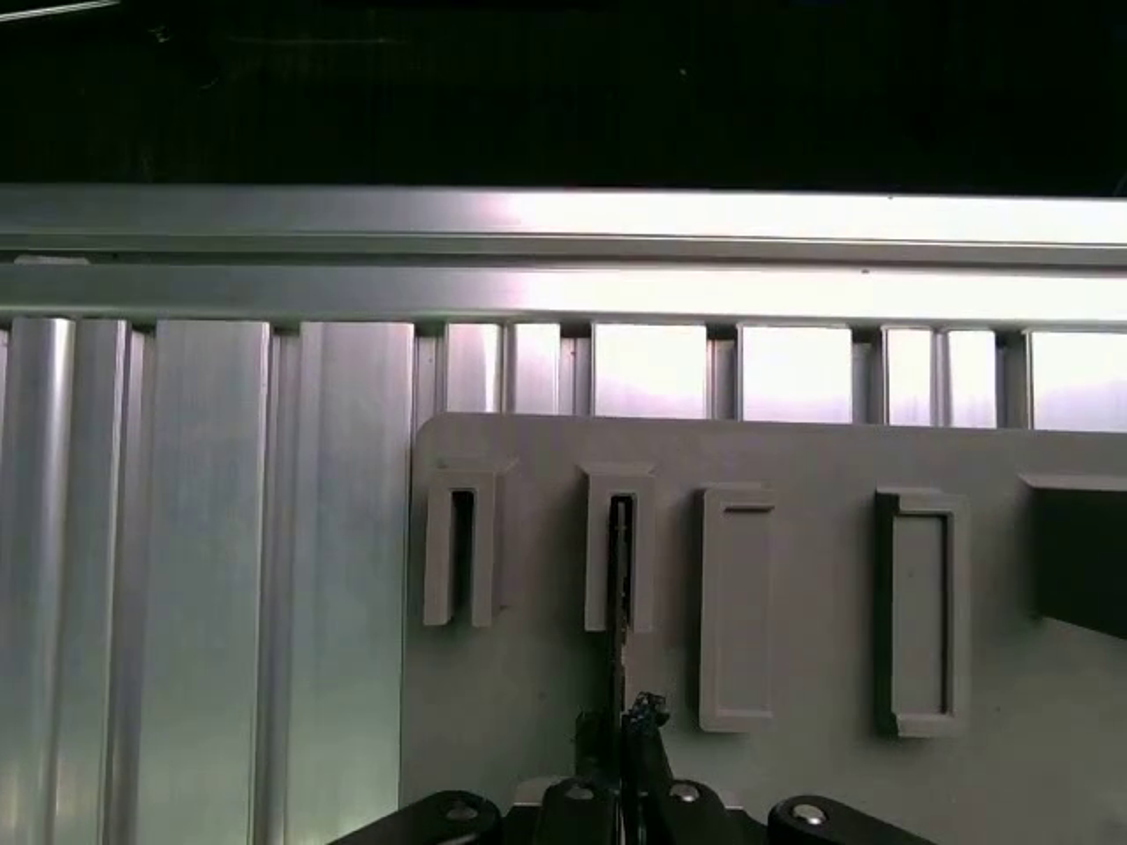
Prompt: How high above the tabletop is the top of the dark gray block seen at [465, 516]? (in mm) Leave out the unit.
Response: 29

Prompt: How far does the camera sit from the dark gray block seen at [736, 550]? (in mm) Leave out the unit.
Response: 171

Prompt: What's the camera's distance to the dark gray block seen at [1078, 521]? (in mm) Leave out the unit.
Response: 164

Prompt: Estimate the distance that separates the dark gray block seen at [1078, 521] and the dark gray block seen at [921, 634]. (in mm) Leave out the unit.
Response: 45

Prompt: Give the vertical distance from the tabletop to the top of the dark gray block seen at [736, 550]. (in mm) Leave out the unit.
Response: 19

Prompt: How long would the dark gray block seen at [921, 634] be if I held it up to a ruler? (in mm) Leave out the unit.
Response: 59

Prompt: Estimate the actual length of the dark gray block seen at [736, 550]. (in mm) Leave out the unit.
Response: 59

